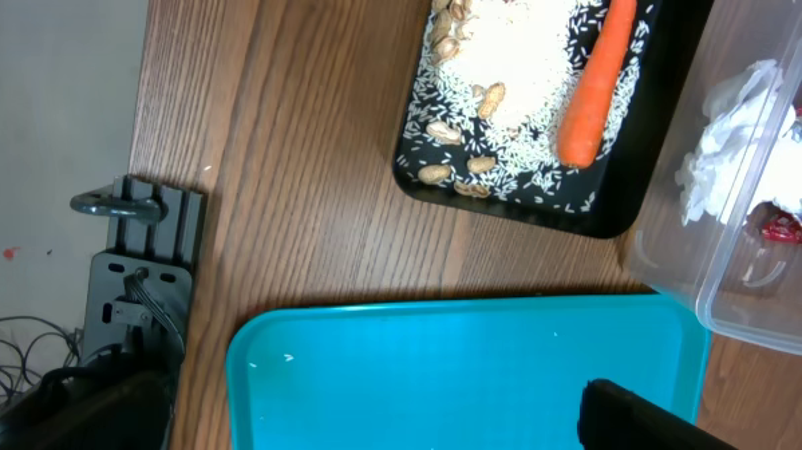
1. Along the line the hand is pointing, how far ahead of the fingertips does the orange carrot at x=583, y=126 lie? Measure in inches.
9.6 in
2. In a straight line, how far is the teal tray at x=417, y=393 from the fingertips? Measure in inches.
11.9 in
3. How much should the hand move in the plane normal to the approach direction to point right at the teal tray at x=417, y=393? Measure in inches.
right 1.4 in / down 8.3 in
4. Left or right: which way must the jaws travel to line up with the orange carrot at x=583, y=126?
right
